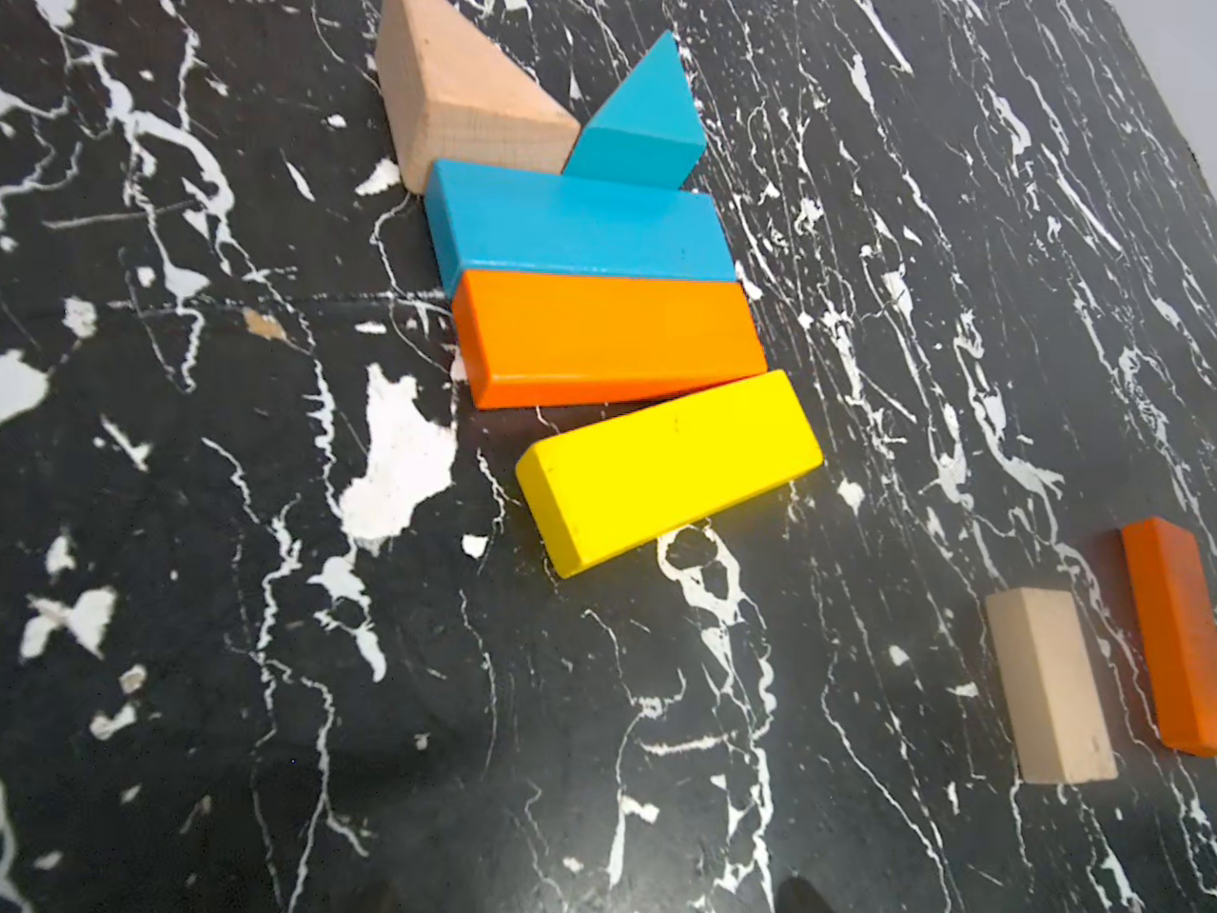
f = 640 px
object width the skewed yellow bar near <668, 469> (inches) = 1.2
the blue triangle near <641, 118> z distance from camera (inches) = 6.8
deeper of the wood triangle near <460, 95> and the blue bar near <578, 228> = blue bar
